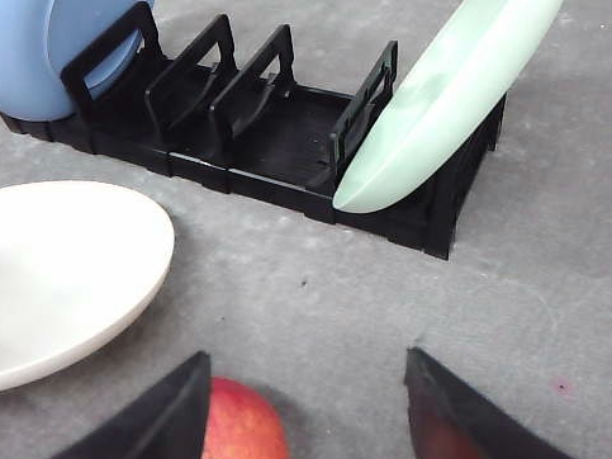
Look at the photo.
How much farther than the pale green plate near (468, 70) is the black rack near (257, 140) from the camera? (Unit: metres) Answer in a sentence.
Along the optical axis, the black rack near (257, 140) lies beyond the pale green plate near (468, 70) by 0.203 meters.
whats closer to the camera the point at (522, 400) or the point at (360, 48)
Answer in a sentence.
Comparing the point at (522, 400) with the point at (360, 48), the nearer to the camera is the point at (522, 400).
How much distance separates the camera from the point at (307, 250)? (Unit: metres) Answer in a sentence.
The point at (307, 250) lies at roughly 0.383 meters from the camera.
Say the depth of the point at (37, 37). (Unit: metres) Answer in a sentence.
From the look of it, the point at (37, 37) is 0.384 meters from the camera.
